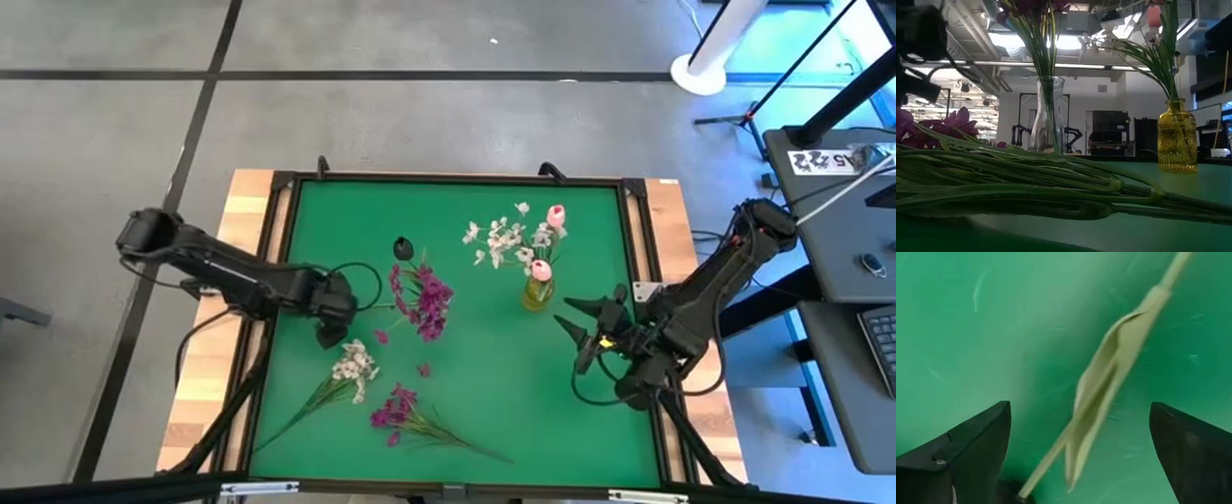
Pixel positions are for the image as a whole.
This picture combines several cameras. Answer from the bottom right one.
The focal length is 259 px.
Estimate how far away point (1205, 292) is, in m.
0.104
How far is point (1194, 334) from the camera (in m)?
0.109
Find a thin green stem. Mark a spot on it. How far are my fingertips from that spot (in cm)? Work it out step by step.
Where the fingertips would meet: pixel (1072, 413), depth: about 11.0 cm
Thin green stem: pixel (1110, 374), depth: about 11.9 cm
Forward = object depth - fingertip depth = 11.9 - 11.0 = 0.9 cm
Right of the fingertips: about 1.8 cm
Down from the fingertips: about -1.6 cm
Distance = sqrt(forward^2 + right^2 + down^2) = sqrt(0.9^2 + 1.8^2 + (-1.6)^2) = 2.6 cm
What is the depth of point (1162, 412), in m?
0.090
